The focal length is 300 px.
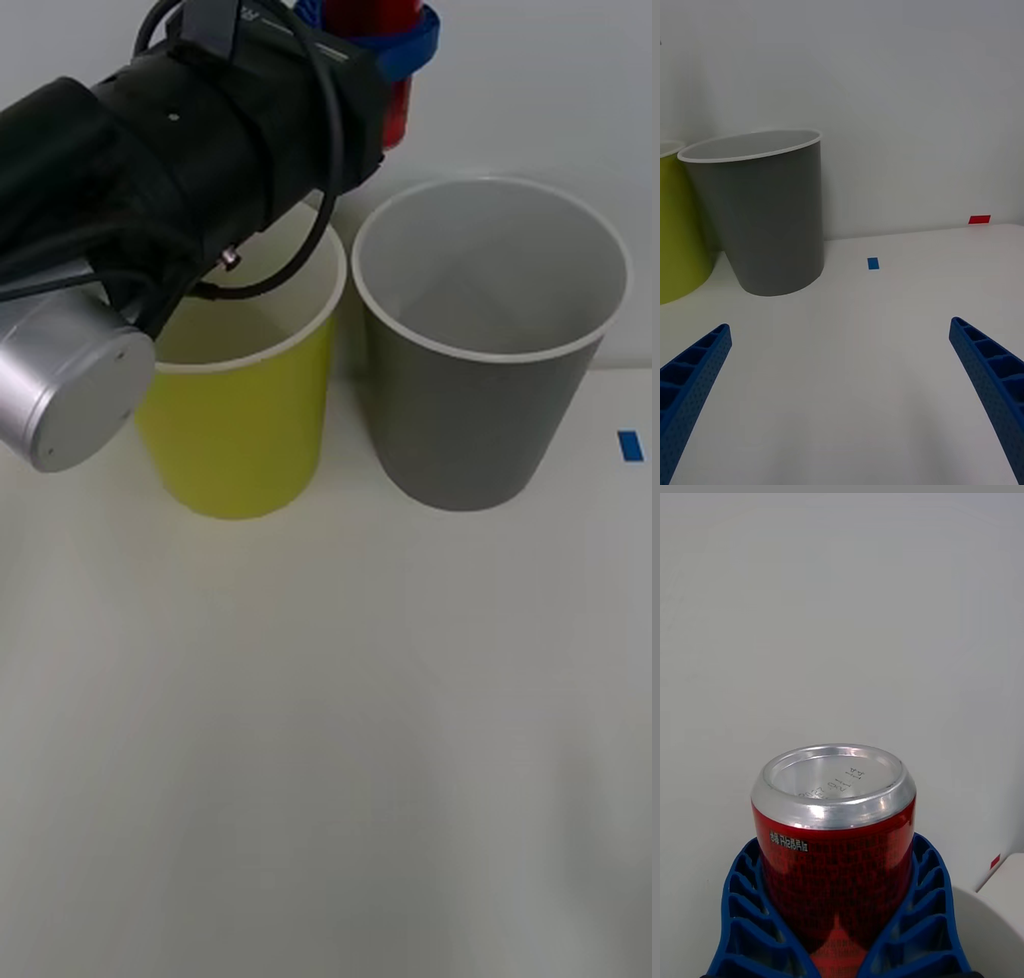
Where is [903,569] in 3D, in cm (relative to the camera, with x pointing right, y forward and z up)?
(6.0, 28.2, 16.0)

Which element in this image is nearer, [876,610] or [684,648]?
[684,648]

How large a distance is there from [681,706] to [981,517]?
368 mm

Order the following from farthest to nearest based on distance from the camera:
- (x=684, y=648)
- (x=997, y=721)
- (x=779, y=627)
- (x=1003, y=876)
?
(x=1003, y=876) > (x=997, y=721) > (x=779, y=627) > (x=684, y=648)

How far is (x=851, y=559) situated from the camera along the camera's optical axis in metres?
0.247

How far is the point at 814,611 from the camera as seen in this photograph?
23.8cm

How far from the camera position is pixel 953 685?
37.7cm

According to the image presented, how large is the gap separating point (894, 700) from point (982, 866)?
1.485ft

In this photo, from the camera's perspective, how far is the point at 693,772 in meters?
0.205

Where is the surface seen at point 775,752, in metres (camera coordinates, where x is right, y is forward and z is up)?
(-0.053, 0.244, -0.013)

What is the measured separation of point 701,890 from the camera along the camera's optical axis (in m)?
0.226

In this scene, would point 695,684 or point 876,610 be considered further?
point 876,610

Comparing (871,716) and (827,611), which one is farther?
(871,716)

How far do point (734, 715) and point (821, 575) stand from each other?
12.9 centimetres

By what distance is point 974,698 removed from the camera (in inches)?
16.40

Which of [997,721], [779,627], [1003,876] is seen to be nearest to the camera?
[779,627]

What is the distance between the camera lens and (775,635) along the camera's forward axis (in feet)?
0.728

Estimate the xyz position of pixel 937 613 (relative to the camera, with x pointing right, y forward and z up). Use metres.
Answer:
(0.106, 0.326, 0.136)

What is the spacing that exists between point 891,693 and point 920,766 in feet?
0.375

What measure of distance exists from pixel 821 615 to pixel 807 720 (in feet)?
0.285

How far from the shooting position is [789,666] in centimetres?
23.6

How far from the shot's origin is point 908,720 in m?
0.341

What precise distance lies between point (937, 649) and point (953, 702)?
0.080 m
